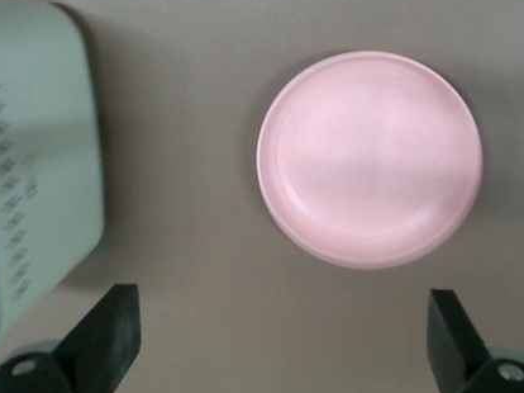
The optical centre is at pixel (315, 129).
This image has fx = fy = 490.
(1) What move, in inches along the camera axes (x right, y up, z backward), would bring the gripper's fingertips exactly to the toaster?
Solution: (-7.9, 1.6, -6.4)
